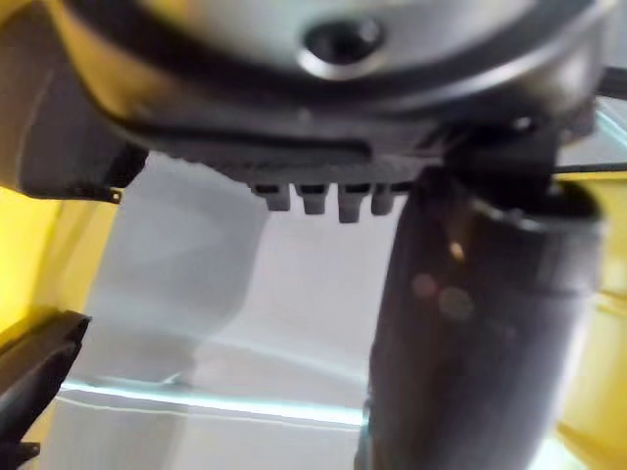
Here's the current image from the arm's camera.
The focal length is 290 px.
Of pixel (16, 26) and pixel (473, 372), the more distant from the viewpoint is pixel (16, 26).
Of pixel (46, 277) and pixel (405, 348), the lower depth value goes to pixel (405, 348).
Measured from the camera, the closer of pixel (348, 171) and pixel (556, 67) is pixel (556, 67).
